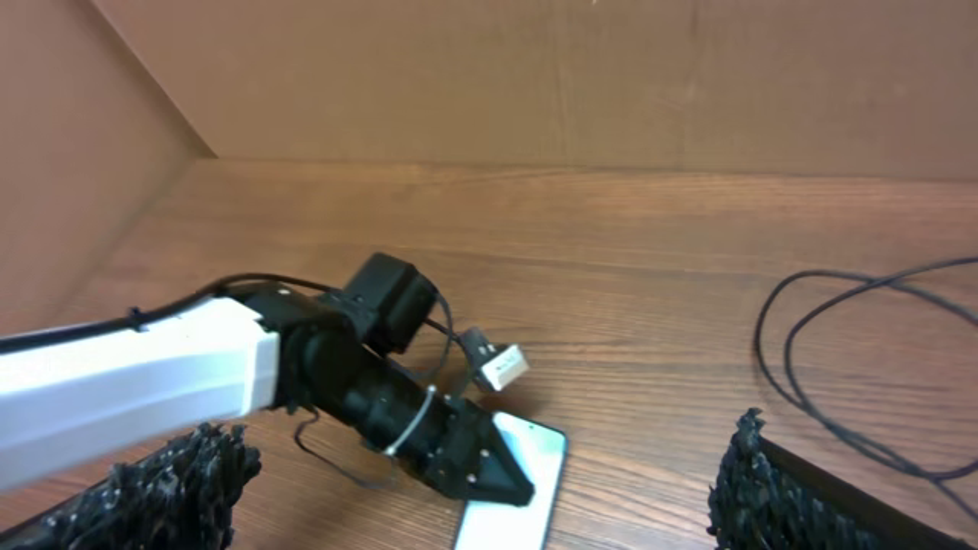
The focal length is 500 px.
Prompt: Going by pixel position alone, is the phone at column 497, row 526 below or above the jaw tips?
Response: below

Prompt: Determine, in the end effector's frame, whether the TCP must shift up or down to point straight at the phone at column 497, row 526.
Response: down

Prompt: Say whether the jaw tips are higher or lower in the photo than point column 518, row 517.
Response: higher

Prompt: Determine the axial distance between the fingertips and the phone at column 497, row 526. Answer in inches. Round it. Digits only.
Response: 9

